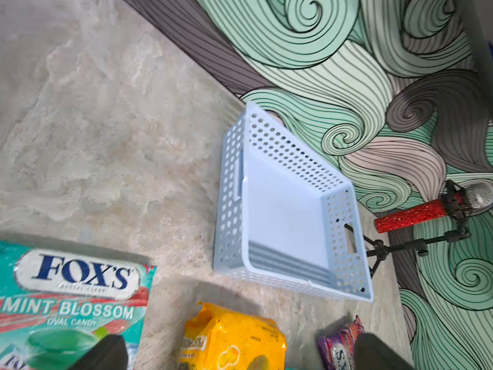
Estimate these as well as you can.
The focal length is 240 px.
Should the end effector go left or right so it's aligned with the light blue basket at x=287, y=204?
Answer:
Right.
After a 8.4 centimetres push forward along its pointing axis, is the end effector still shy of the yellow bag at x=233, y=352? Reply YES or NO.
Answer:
YES.
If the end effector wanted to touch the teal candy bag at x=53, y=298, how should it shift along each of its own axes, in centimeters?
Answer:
15.8 centimetres left; 6.6 centimetres down; 8.6 centimetres forward.
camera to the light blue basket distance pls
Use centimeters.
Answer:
50.3 centimetres.
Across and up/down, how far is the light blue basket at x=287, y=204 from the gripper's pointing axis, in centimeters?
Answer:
10.1 centimetres right; 12.9 centimetres down.
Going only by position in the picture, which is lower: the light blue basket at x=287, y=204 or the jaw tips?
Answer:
The jaw tips.
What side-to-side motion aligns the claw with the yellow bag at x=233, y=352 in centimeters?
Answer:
0.7 centimetres left.
